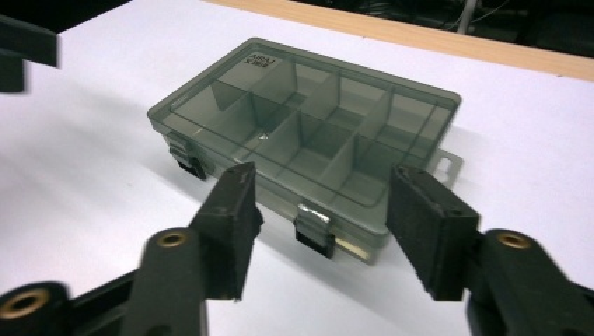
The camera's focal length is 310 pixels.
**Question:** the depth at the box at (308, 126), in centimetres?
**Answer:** Somewhere near 23.3 centimetres.

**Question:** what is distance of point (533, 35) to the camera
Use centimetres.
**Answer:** Depth: 78.8 centimetres.

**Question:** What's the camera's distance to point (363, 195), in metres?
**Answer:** The depth is 0.223 metres.

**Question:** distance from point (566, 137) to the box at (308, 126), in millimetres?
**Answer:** About 207 millimetres, straight-line.

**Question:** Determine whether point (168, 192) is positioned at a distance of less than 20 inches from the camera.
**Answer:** Yes.

